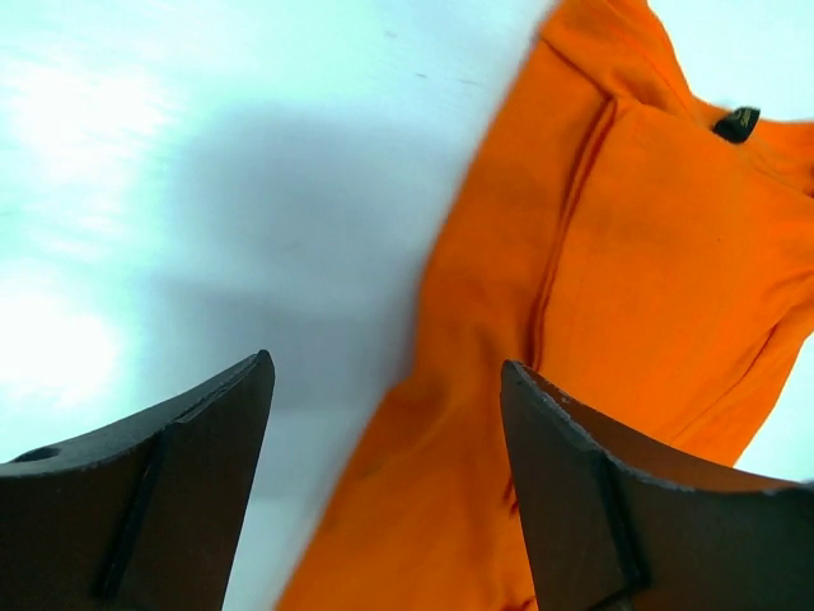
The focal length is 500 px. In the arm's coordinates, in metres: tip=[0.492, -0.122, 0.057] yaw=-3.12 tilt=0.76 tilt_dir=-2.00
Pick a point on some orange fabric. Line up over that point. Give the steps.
Orange fabric: pixel (626, 251)
Where the gripper would land: (349, 334)
Gap right in the image ≈ 0.118 m
Gap up in the image ≈ 0.029 m
Image right, in the arm's axes = (cos(yaw), sin(yaw)) = (cos(-3.12), sin(-3.12)) = (-1.000, -0.022)
Image up, in the arm's axes = (-sin(yaw), cos(yaw)) = (0.022, -1.000)
Move = gap right × image right + gap up × image up = 0.118 × (-1.000, -0.022) + 0.029 × (0.022, -1.000) = (-0.117, -0.032) m
New position = tip + move = (0.492, -0.122) + (-0.117, -0.032) = (0.375, -0.154) m
Distance to move = √((-0.117)² + (-0.032)²) = 0.121 m
Already lined up (within 0.02 m)? 0.121 ≥ 0.02, so no
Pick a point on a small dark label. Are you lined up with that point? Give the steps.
Small dark label: pixel (735, 126)
Where the gripper would land: (349, 334)
Gap right in the image ≈ 0.174 m
Gap up in the image ≈ 0.083 m
Image right, in the arm's axes = (cos(yaw), sin(yaw)) = (cos(-3.12), sin(-3.12)) = (-1.000, -0.022)
Image up, in the arm's axes = (-sin(yaw), cos(yaw)) = (0.022, -1.000)
Move = gap right × image right + gap up × image up = 0.174 × (-1.000, -0.022) + 0.083 × (0.022, -1.000) = (-0.172, -0.087) m
New position = tip + move = (0.492, -0.122) + (-0.172, -0.087) = (0.320, -0.209) m
Distance to move = √((-0.172)² + (-0.087)²) = 0.193 m
Lined up (within 0.02 m)? 0.193 ≥ 0.02, so no
